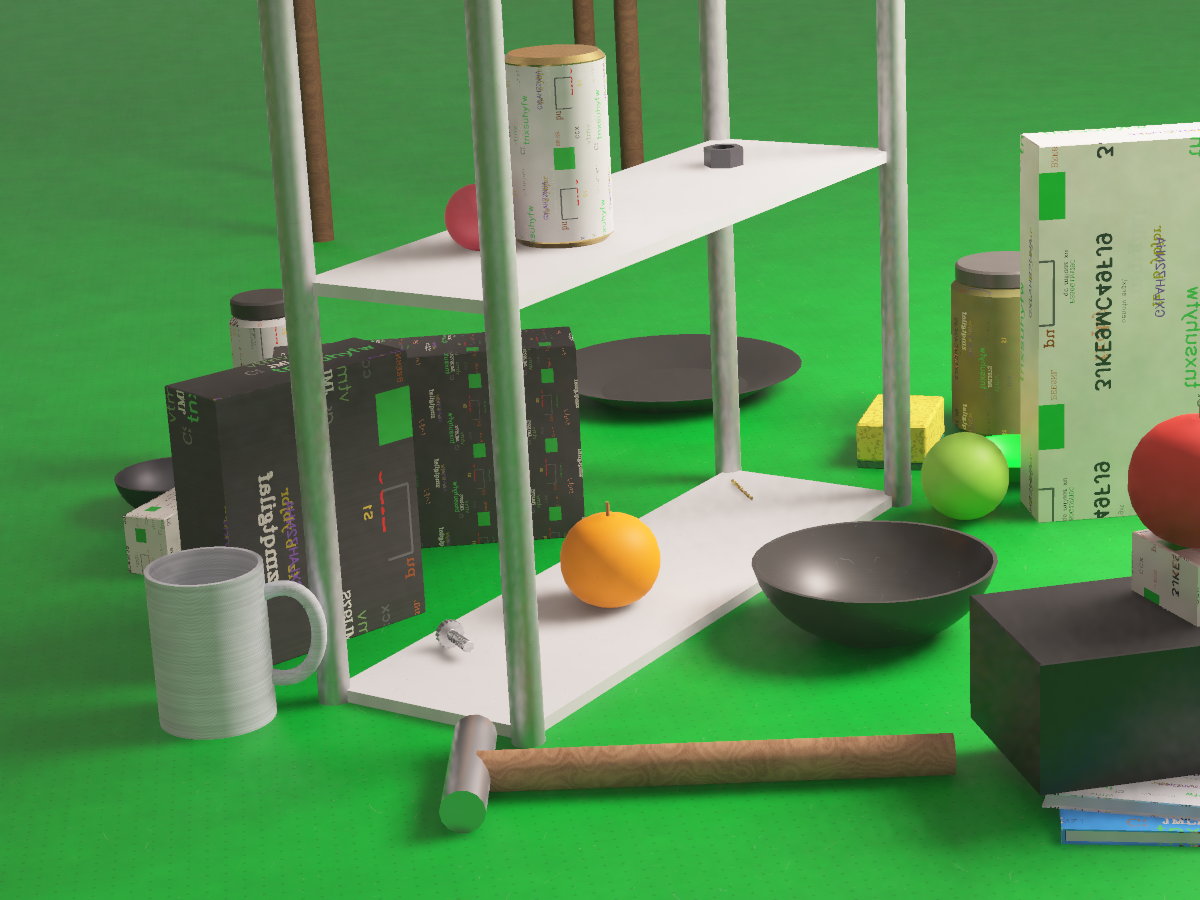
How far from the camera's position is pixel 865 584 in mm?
1762

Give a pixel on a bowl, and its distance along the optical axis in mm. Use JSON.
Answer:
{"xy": [874, 575], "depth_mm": 1765}

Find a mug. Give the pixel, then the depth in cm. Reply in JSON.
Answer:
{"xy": [220, 641], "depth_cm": 157.0}

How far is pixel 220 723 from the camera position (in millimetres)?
1584

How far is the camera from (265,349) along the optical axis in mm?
2078

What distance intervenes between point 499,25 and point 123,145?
2420 mm

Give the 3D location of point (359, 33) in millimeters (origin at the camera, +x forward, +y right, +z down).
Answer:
(4848, -463, -801)

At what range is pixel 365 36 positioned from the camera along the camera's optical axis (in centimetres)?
480.1

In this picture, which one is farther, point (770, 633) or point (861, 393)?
point (861, 393)

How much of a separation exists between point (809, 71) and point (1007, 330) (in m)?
2.09

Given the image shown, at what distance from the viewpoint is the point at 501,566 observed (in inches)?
59.88

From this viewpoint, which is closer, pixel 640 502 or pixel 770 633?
pixel 770 633

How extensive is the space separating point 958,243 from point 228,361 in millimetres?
857

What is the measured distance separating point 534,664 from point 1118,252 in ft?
1.94

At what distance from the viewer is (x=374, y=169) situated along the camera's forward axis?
3.46 metres

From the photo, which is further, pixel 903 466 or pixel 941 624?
pixel 903 466

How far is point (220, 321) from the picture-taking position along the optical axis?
104.50 inches

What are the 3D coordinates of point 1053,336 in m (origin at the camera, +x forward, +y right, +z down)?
(1.863, 0.335, -0.084)

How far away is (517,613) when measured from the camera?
1.52 meters
